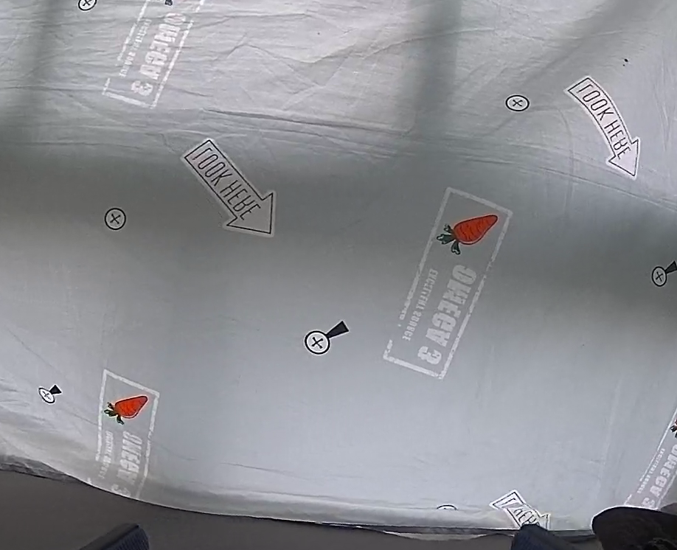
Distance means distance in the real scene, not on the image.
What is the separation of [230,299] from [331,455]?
0.810 ft

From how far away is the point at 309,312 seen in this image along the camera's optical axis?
2.218 feet

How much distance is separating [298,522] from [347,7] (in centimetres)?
72.6

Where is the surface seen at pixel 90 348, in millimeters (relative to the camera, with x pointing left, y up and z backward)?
(336, -88, -690)

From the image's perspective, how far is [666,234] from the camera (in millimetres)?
699

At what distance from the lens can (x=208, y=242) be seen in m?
0.680

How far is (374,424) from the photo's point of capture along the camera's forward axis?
0.697 m

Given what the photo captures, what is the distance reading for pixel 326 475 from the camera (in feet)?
2.340

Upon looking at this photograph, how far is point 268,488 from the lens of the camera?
2.359 feet

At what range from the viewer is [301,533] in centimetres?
71.4

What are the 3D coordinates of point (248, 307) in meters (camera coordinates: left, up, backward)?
(0.111, -0.039, -0.678)

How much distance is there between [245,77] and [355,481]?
562 millimetres

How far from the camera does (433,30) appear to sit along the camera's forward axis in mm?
682

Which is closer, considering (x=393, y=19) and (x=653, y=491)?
(x=393, y=19)

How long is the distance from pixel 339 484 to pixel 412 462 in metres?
0.106

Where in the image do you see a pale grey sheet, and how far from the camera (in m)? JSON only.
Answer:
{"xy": [294, 195], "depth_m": 0.679}
